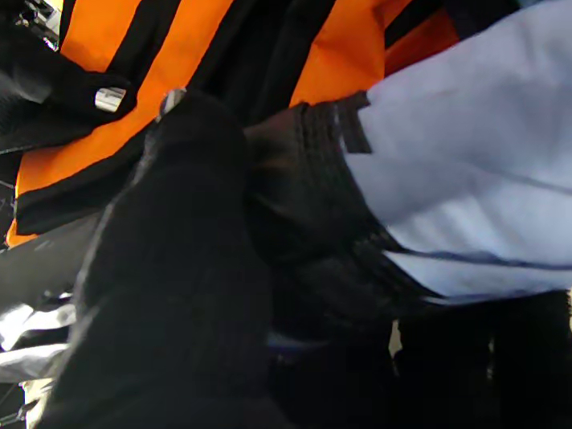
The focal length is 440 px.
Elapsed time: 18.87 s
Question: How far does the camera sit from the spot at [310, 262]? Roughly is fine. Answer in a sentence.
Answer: Measured from the camera, the spot at [310, 262] is 91 millimeters away.

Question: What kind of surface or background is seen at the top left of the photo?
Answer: It is orange and black striped fabric.

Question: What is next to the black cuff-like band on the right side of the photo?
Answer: Light blue-grey fabric is next to the black band.

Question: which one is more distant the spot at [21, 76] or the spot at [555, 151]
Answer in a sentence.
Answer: Measured from the camera, the farther of the spot at [21, 76] and the spot at [555, 151] is the spot at [21, 76].

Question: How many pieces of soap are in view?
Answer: None

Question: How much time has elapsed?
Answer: 18.87 s

